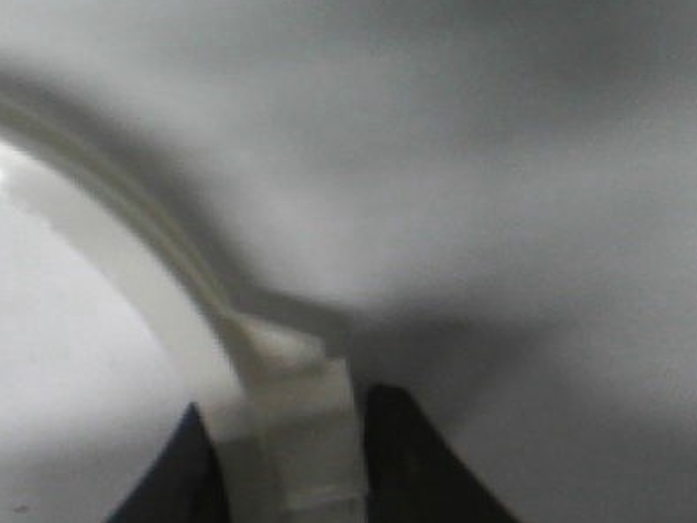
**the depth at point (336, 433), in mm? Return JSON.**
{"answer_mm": 105}

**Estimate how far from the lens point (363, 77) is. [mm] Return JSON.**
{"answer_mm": 116}

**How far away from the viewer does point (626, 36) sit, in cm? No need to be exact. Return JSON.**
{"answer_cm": 12}

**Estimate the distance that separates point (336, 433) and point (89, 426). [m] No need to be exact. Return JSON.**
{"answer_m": 0.04}

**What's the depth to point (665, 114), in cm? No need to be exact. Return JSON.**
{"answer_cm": 12}

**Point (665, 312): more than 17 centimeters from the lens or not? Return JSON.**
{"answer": false}

